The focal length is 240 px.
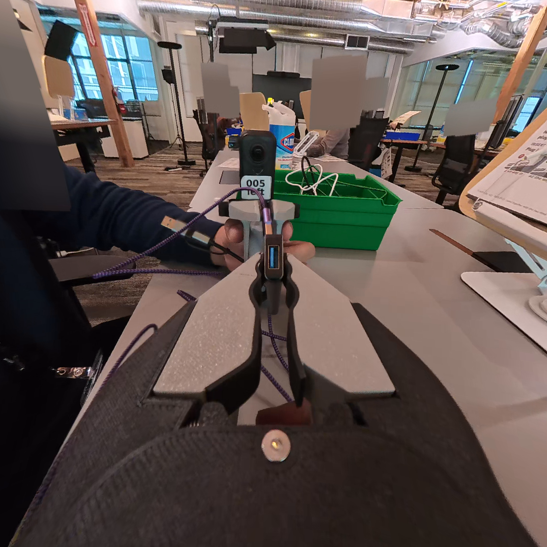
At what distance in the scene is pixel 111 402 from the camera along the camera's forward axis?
0.199ft

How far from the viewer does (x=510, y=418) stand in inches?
8.24

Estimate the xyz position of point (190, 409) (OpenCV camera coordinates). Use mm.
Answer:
(-21, 34, 59)

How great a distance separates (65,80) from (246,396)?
9.039 ft

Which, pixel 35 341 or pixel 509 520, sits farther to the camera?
pixel 35 341

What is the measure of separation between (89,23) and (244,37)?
13.881ft

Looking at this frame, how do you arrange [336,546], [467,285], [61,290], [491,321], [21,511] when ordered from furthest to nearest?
[467,285]
[61,290]
[491,321]
[21,511]
[336,546]

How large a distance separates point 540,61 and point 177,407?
27.018 ft

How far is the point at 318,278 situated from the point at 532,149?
0.421m

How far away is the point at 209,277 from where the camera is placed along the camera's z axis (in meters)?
0.366

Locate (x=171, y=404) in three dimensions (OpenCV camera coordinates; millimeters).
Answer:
(-26, 33, 60)

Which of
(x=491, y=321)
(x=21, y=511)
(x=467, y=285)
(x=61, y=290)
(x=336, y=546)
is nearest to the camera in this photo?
(x=336, y=546)

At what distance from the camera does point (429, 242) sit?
521 millimetres

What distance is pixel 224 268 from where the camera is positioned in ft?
1.282

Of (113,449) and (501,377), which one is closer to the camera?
(113,449)

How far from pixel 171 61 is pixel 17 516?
19.364 ft

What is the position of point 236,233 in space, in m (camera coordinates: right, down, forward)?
(-0.039, -0.042, 0.257)

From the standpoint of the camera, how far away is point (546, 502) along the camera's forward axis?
0.161 meters

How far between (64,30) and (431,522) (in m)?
2.709

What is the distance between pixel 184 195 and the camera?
3.384 meters

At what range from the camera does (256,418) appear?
0.198m

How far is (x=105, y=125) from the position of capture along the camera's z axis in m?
2.318
